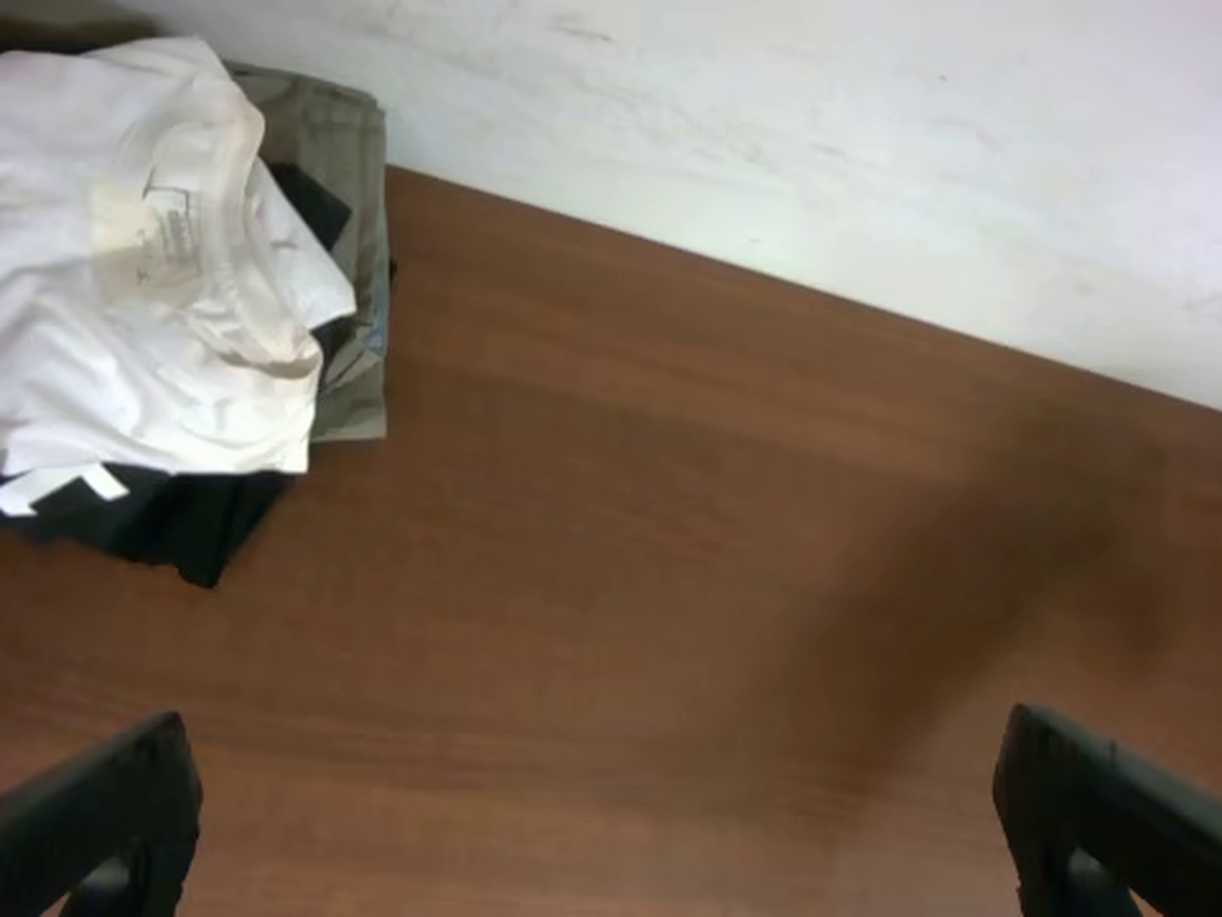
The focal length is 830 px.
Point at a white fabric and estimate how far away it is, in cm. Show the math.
Position in the image: (123, 281)
Edge pixels: (77, 57), (116, 463)
Span in pixels = sqrt((116 - 77)^2 + (463 - 57)^2) = 408 px
Real span ≈ 20.5 cm
Depth = focal length * real span / span in pixels = 830 * 20.5 / 408 = 41.7 cm
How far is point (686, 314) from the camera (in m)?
0.664
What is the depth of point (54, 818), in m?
0.071
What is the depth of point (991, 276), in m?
0.667
